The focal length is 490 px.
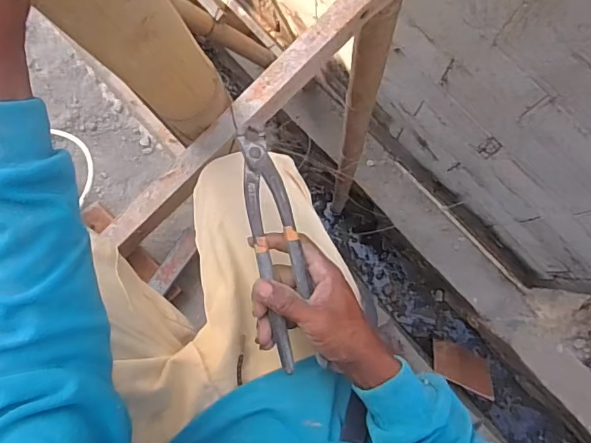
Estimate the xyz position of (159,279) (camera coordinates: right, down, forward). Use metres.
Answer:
(-0.212, 0.091, 0.735)

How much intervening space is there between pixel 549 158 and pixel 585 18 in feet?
1.86

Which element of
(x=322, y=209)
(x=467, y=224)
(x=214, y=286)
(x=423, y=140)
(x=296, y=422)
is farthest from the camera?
(x=322, y=209)

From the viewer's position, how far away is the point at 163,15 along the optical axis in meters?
0.47

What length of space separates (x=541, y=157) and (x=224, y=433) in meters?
1.35

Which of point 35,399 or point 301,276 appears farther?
point 301,276

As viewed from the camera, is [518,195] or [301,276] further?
[518,195]

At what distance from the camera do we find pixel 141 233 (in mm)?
712

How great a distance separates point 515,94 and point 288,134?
159.8 centimetres

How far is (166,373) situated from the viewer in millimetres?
462

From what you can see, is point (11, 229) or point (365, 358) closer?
point (11, 229)

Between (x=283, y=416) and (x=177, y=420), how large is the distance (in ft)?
0.34

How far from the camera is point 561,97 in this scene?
1213 millimetres

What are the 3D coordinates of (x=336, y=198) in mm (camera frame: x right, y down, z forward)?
(226, -124, 2790)

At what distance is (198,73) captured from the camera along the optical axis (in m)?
0.57

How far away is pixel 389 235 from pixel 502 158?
1.21 m

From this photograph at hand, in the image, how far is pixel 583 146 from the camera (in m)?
1.29

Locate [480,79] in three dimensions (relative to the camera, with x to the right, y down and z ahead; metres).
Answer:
(0.509, -0.393, 1.428)

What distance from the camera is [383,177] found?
260.4 cm

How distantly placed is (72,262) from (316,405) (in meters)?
0.27

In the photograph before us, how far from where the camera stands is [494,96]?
1.43 m

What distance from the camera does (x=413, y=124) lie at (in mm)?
2064

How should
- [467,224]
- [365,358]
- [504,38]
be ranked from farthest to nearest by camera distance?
1. [467,224]
2. [504,38]
3. [365,358]
